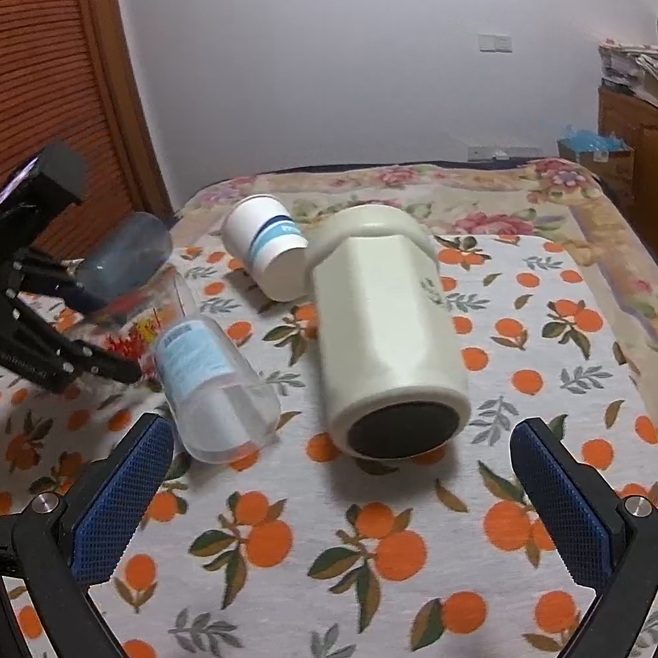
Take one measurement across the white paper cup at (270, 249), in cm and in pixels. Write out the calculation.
Real span ≈ 5.4 cm
Opposite edges: (247, 270), (297, 226)
Span in the image = √((297 - 247)² + (270 - 226)²) = 67 px
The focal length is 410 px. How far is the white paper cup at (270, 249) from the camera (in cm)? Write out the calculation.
Depth = focal length · real span / span in the image = 410 · 5.4 / 67 = 33.0 cm
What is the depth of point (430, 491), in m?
0.190
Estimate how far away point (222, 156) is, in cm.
214.4
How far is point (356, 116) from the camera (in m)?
1.956
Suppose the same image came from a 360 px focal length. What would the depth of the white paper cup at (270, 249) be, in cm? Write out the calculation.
Depth = focal length · real span / span in the image = 360 · 5.4 / 67 = 29.0 cm
